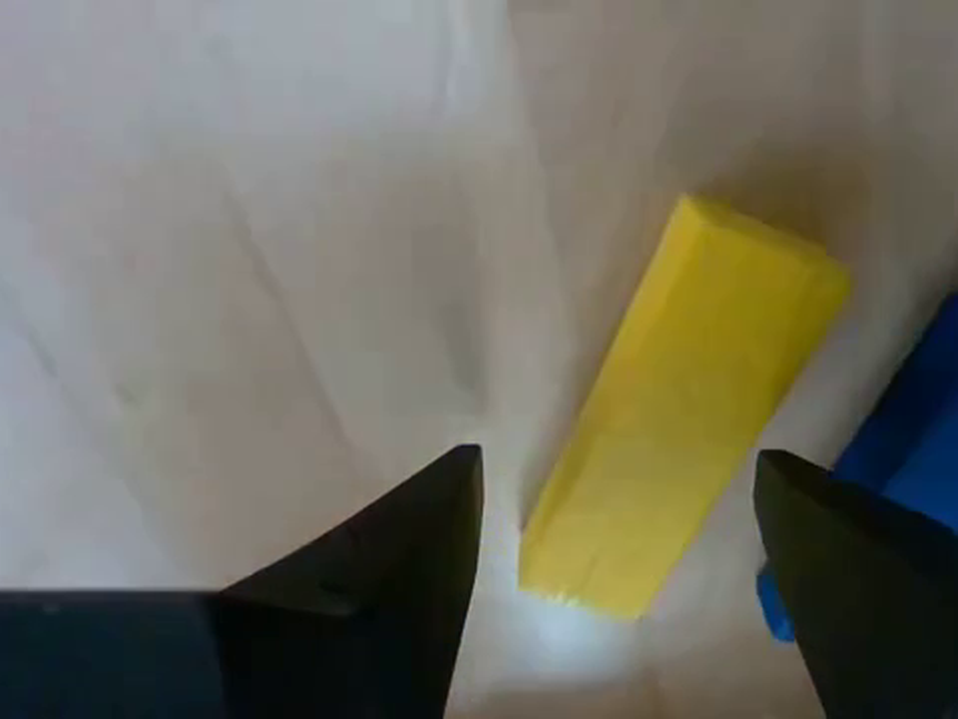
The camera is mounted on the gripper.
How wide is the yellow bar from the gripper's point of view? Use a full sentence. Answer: To fit around the yellow bar, the fingers should spread 1.1 inches.
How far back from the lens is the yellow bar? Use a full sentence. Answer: The range from the camera to the yellow bar is 3.6 inches.
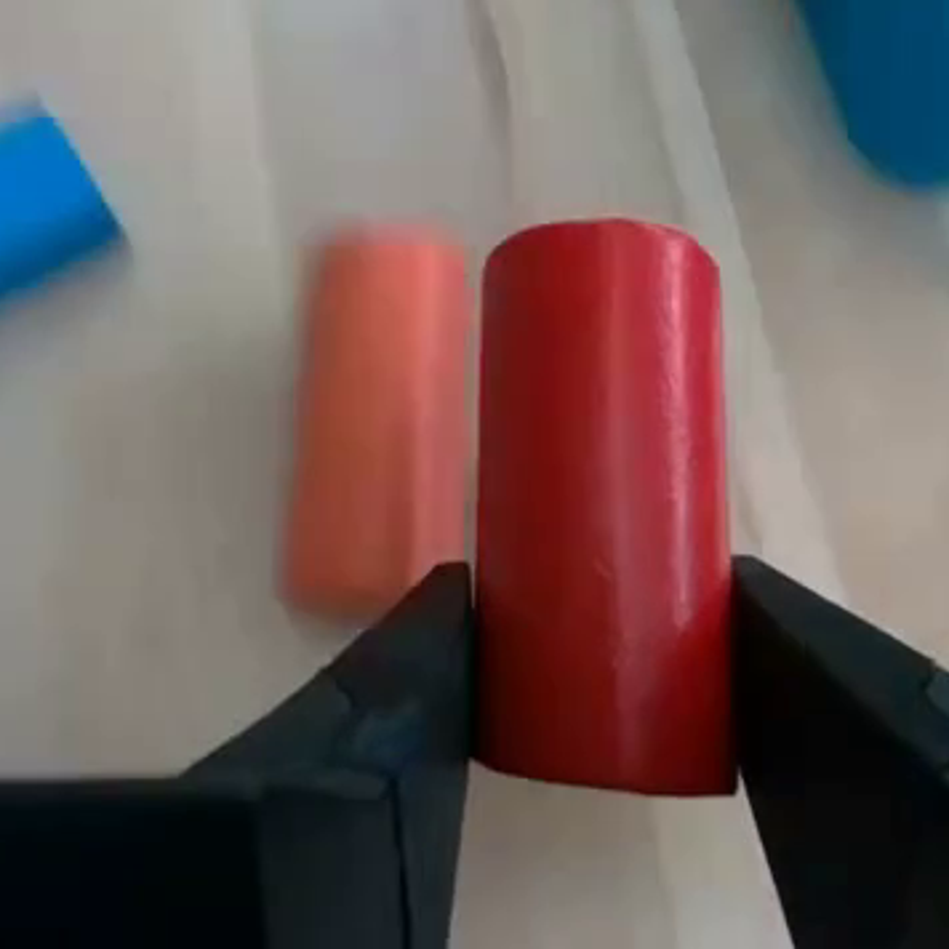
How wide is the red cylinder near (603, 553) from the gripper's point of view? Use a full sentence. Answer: To fit around the red cylinder near (603, 553), the fingers should spread 1.1 inches.
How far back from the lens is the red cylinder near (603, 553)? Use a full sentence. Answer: The range from the camera to the red cylinder near (603, 553) is 3.5 inches.
